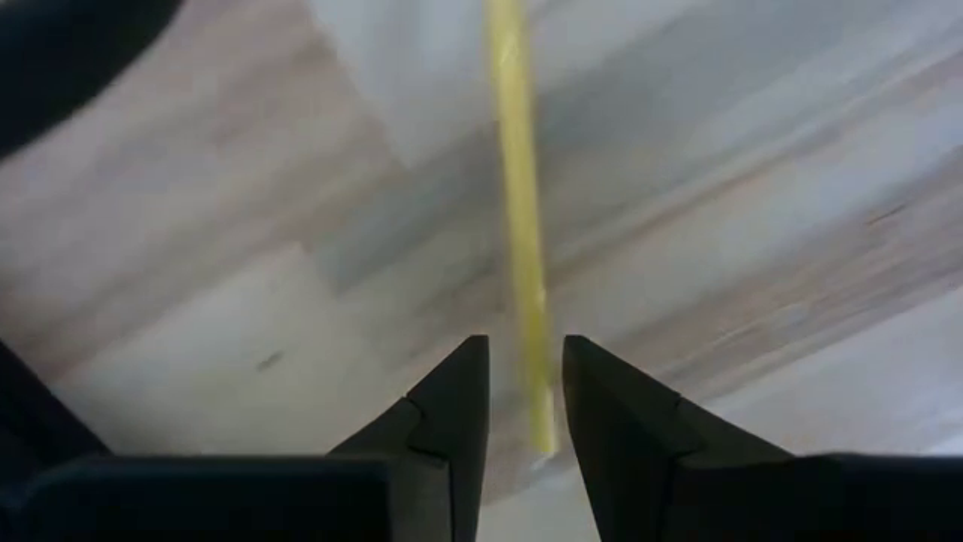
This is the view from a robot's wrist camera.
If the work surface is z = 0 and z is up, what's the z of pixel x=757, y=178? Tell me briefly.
Measured up from the work surface, pixel x=757, y=178 is at 0.0 cm.
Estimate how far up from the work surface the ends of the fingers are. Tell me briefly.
The fingertips are 1.9 cm off the work surface.
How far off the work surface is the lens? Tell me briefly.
The lens's height over the work surface is 11.7 cm.
